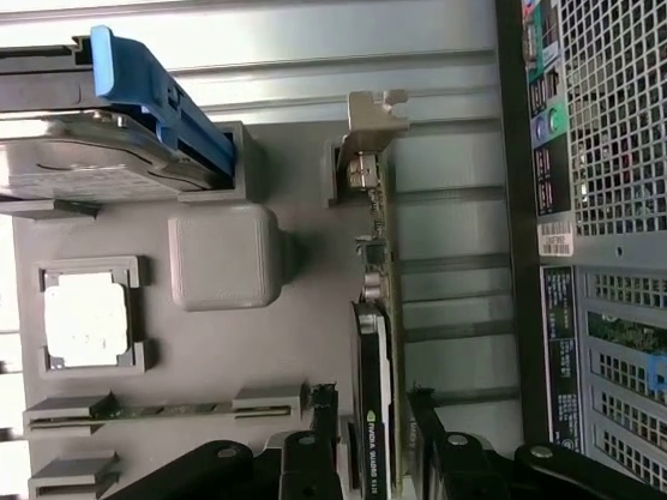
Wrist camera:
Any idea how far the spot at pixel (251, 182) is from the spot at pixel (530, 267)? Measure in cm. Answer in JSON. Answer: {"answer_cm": 15.9}
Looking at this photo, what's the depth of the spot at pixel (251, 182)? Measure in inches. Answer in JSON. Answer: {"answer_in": 9.7}
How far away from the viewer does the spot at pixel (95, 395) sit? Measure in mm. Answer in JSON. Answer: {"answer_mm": 269}
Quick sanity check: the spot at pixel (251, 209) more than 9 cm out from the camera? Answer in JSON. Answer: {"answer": true}
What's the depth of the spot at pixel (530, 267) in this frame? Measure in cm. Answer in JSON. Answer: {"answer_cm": 25.9}
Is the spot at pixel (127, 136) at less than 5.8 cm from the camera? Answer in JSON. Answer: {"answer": false}
